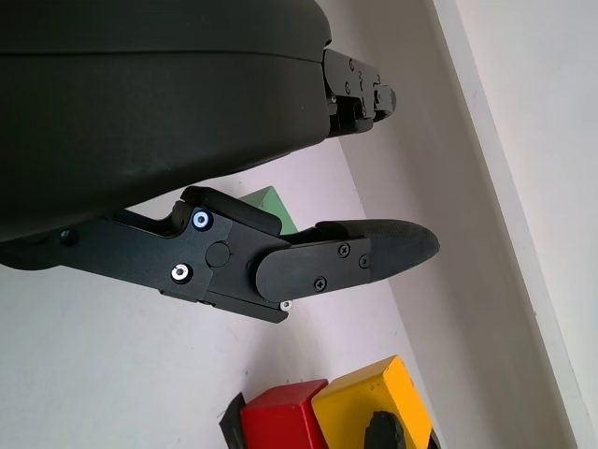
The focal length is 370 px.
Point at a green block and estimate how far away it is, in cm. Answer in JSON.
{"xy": [266, 200], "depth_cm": 23.2}
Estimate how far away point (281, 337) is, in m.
0.284
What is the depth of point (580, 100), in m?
0.455
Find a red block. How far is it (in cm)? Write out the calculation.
Pixel: (278, 418)
Endpoints: (241, 414), (314, 414)
Size in pixels = 314 − 241 = 73 px
Physical size ≈ 4.5 cm
Distance = focal length × physical size / size in pixels = 370 × 4.5 / 73 = 22.8 cm
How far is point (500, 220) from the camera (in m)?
0.520
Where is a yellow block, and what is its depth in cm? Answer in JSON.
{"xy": [383, 387], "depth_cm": 19.5}
